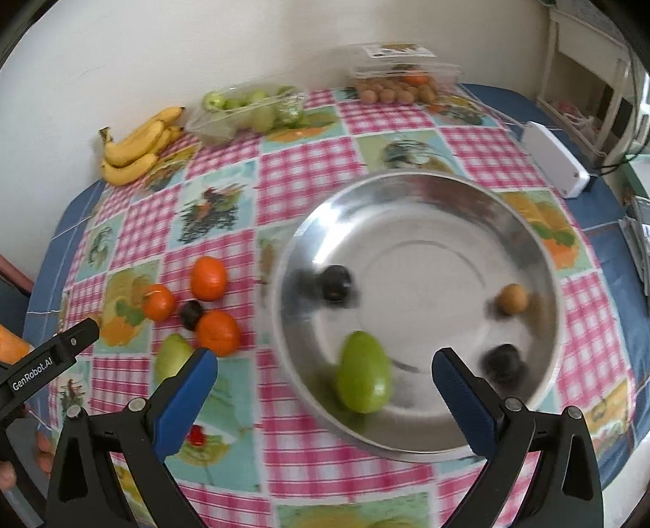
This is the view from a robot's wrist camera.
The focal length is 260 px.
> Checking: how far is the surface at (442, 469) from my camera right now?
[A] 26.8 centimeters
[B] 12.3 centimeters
[B]
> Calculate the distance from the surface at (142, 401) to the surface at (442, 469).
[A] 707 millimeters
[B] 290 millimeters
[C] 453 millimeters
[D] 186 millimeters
[D]
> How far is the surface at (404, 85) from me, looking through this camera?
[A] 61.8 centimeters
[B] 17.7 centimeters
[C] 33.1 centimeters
[C]
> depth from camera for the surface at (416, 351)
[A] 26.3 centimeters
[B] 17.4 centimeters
[B]
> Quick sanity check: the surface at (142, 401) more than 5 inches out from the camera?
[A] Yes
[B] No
[B]
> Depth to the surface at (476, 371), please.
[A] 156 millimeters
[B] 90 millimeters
[A]
